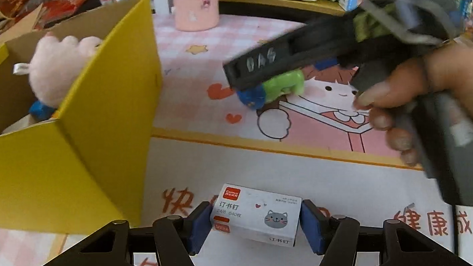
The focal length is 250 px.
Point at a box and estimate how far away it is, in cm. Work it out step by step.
Position in the image: (246, 212)
Opposite edges: (213, 207), (297, 223)
Apparent size = sqrt((297 - 213)^2 + (223 - 207)^2) = 86 px
Physical size ≈ 4.9 cm
Distance from the camera = focal length * physical size / apparent size = 250 * 4.9 / 86 = 14.2 cm
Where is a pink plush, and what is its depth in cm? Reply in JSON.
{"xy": [56, 63], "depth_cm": 18.0}
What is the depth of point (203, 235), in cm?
12.0
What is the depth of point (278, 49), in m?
0.133
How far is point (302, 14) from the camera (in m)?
0.483
